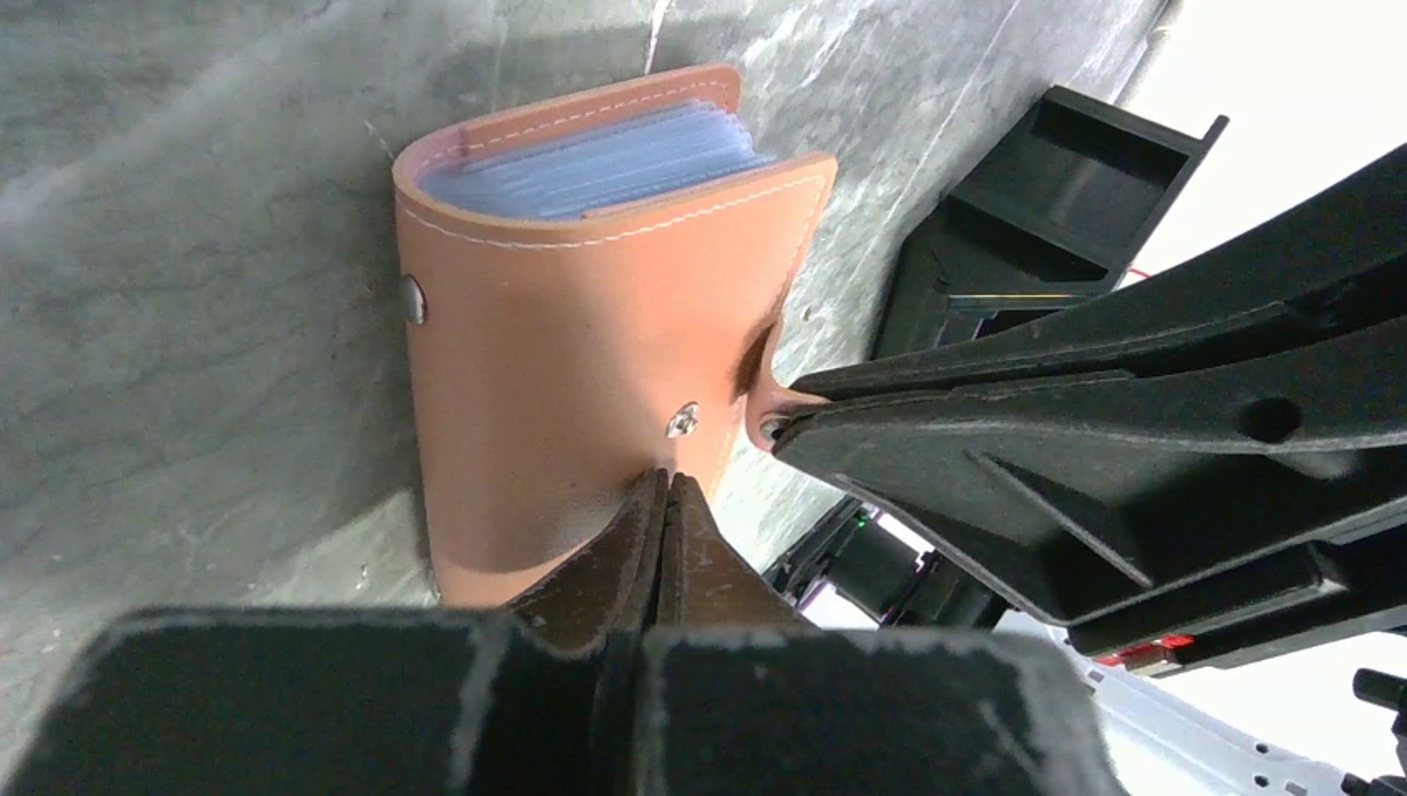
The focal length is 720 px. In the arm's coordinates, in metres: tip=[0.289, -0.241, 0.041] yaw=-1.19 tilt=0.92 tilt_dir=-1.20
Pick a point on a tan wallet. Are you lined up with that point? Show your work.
Tan wallet: at (598, 319)
Spot straight below the gripper: (563, 411)
Error right in the picture ≈ -0.010 m, after correcting for the viewing angle (in raw pixels, the point is right of the landing spot)
Error up in the picture ≈ 0.053 m
Picture right, in the arm's axes = (cos(yaw), sin(yaw)) = (cos(-1.19), sin(-1.19)) = (0.372, -0.928)
Picture up, in the arm's axes = (-sin(yaw), cos(yaw)) = (0.928, 0.372)
Move = error right × picture right + error up × picture up = -0.010 × (0.372, -0.928) + 0.053 × (0.928, 0.372) = (0.045, 0.029) m
New position = tip + move = (0.289, -0.241) + (0.045, 0.029) = (0.334, -0.212) m
Length of the move = √(0.045² + 0.029²) = 0.054 m
Lined up (within 0.02 m)? 0.054 ≥ 0.02, so no
